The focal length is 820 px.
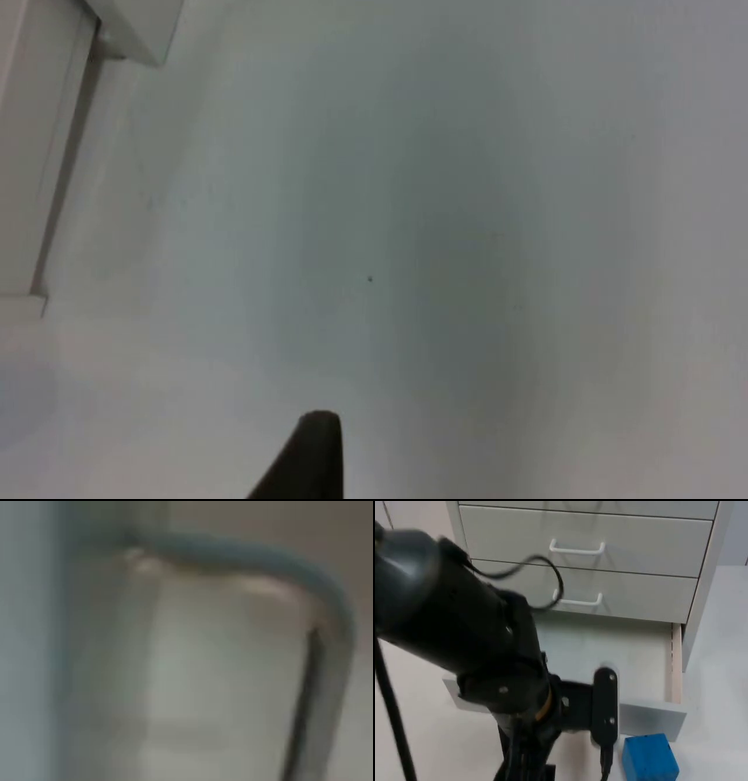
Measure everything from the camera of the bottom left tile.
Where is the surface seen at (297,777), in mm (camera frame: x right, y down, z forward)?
(19, 24, 147)

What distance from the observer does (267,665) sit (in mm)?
141

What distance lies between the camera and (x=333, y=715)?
141 mm

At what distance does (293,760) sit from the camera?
146 millimetres

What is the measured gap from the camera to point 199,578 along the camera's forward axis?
13.9 cm

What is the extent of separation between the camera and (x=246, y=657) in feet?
0.465

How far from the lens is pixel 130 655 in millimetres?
146

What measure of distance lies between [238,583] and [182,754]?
34mm

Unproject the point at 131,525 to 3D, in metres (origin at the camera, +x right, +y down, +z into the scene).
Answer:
(-0.009, -0.019, 0.138)

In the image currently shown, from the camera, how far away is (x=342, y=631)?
0.448ft

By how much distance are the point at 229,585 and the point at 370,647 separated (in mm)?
25

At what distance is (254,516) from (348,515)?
1.4 centimetres

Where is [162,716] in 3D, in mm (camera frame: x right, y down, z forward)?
(-4, 14, 148)

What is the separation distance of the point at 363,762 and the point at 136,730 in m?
0.040

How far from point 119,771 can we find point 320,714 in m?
0.039

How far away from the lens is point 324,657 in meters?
0.138

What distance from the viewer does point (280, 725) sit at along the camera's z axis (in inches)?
5.68
